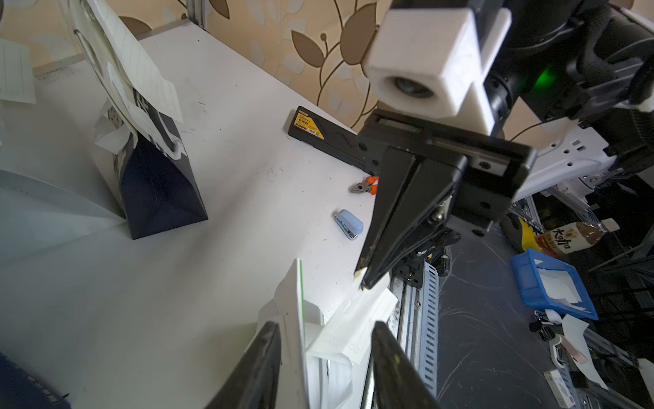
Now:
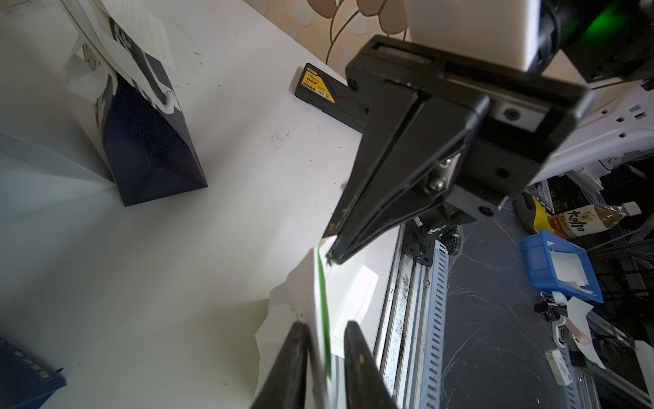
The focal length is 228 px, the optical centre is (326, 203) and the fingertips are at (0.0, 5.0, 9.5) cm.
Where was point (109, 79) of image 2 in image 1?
[131, 136]
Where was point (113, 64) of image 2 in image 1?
[135, 125]
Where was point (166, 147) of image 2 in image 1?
[173, 187]
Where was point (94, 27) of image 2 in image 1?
[122, 99]
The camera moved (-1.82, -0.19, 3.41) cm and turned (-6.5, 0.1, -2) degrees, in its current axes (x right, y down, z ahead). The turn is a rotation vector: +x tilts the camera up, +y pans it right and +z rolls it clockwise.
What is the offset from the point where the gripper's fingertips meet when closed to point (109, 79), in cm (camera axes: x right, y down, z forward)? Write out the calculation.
Match in image 1: (131, 136)
Lens distortion: small, but non-square pixels can throw off triangulation
Depth ≈ 17.7 cm
Right of the camera ≈ -16.8 cm
Down from the camera ≈ -9.0 cm
From the fingertips = (right, down, depth) - fingertips = (-16.8, -9.0, 17.7) - (0.0, 5.0, 9.5) = (-16.8, -14.0, 8.2) cm
Would the fingertips close on that exact spot? no
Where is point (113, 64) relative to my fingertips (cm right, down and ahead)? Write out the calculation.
Match in image 1: (135, 125)
Lens distortion: small, but non-square pixels can throw off triangulation
Depth ≈ 15.8 cm
Right of the camera ≈ -14.8 cm
Down from the camera ≈ -9.0 cm
From the fingertips = (right, down, depth) - fingertips = (-14.8, -9.0, 15.8) - (0.0, 5.0, 9.5) = (-14.8, -14.0, 6.3) cm
Would the fingertips close on that exact spot? no
